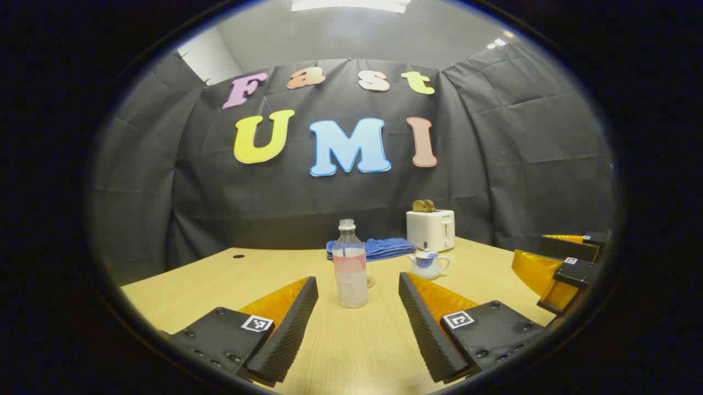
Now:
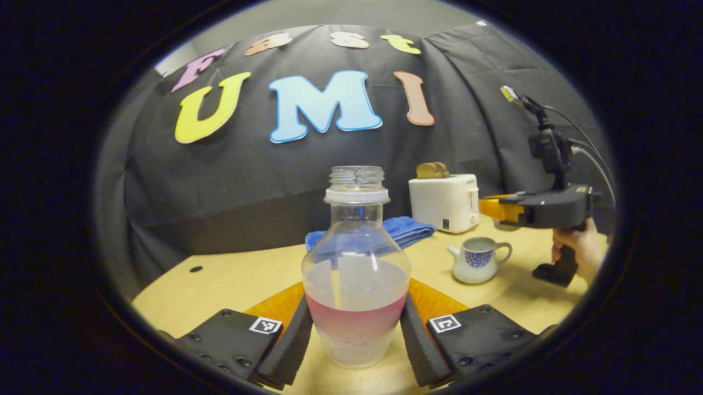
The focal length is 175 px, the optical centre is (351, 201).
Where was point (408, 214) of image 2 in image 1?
[404, 236]
